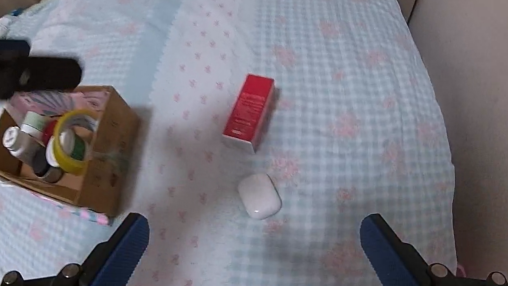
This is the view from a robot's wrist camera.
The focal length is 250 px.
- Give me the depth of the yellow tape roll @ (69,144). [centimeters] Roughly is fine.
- 29 cm
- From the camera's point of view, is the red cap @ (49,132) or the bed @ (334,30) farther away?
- The bed
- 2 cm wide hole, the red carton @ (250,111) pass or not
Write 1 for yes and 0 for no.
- 0
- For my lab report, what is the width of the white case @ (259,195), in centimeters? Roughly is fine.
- 5 cm
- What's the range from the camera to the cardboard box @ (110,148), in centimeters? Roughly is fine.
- 30 cm
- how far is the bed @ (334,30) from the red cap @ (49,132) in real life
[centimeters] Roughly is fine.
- 56 cm
